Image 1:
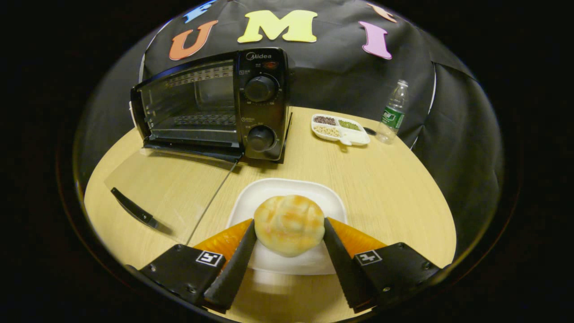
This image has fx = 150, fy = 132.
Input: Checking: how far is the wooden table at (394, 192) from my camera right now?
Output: Maybe 21.4 cm.
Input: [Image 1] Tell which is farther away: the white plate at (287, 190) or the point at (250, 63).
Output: The white plate at (287, 190).
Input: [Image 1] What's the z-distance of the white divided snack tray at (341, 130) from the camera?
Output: 35.2 cm, roughly.
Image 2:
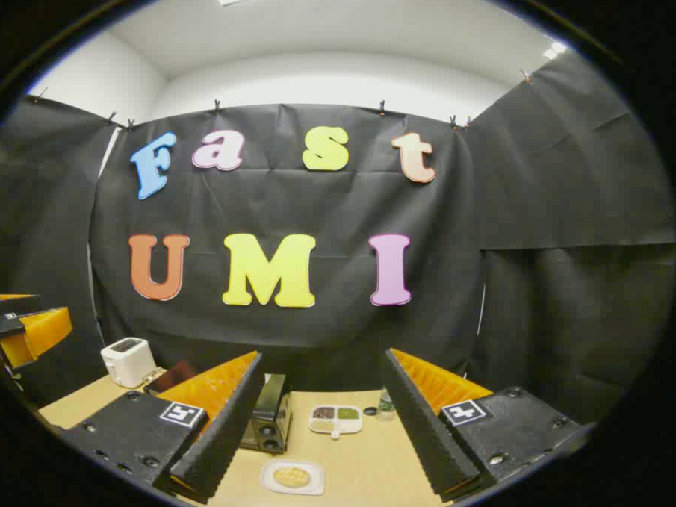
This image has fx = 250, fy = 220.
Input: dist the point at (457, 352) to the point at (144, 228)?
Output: Around 152.5 cm.
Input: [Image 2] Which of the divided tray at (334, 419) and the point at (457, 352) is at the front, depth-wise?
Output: That's the divided tray at (334, 419).
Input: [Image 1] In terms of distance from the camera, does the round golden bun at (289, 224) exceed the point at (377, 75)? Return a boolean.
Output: False
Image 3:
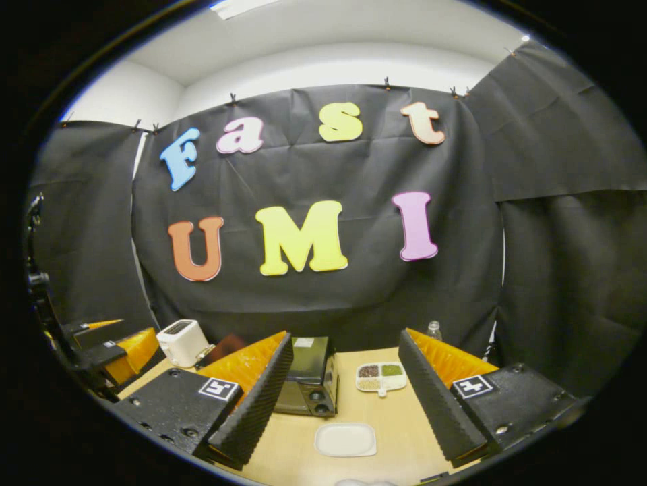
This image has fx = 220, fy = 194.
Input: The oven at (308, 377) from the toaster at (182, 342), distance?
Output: roughly 62.3 cm
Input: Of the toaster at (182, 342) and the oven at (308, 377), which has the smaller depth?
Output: It looks like the oven is nearer.
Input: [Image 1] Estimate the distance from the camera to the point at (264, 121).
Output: 18.7 cm from the camera.
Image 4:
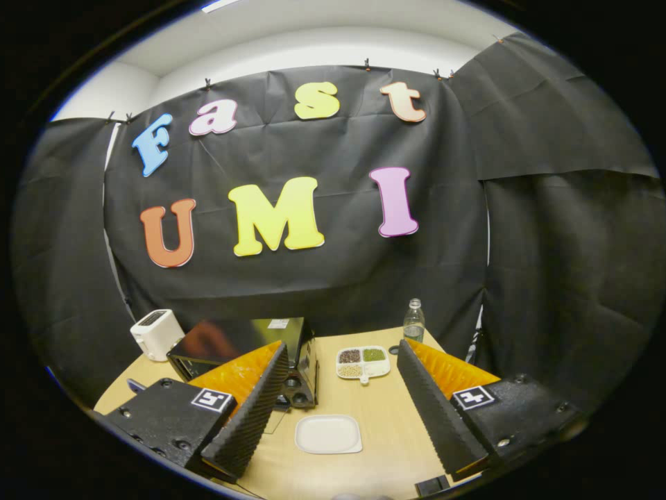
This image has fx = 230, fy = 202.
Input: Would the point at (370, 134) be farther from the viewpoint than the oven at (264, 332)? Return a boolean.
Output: True
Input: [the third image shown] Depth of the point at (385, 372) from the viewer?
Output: Approximately 55.7 cm.
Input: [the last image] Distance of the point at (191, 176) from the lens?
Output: I'd estimate 74.4 cm.
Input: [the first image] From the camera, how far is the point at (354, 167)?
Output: Somewhere near 26.7 cm.
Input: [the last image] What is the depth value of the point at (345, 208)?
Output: 82.7 cm, roughly.
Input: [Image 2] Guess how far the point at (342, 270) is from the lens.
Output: Its depth is about 89.6 cm.
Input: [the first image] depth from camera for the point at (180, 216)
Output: It's 14.9 cm away.
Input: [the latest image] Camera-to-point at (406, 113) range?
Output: Estimated at 77.9 cm.
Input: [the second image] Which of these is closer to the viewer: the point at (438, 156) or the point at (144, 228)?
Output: That would be the point at (144, 228).
